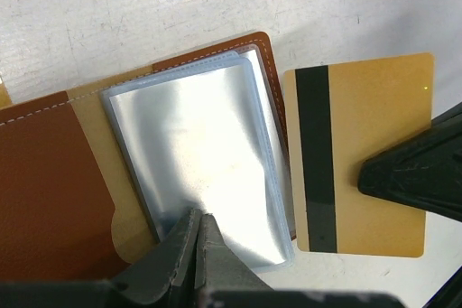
What's the left-right separation from the fingertips to the brown card holder near (31, 199)? In cm, please. Answer in JSON. Positive means right.

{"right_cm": -5.7}

How far is the brown card holder near (31, 199) from where the picture was taken? In cm, please. Answer in JSON.

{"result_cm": 12.2}

